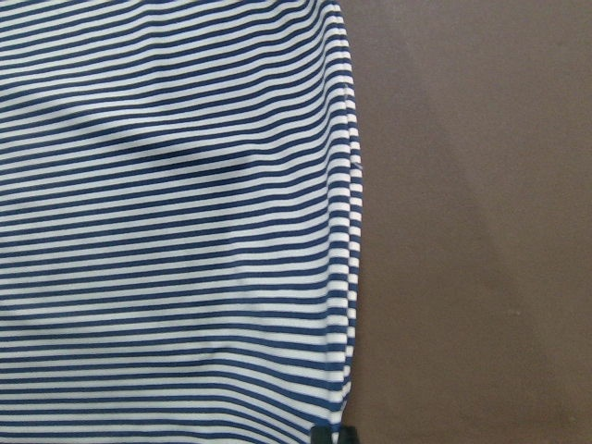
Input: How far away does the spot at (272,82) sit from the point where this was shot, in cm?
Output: Approx. 23.1cm.
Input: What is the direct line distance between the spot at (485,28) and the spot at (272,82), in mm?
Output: Approx. 109mm.
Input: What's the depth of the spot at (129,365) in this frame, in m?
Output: Approx. 0.223m.
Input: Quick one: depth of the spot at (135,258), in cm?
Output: Approx. 23.3cm.
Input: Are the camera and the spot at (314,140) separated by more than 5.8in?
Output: Yes.
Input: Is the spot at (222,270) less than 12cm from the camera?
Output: No.
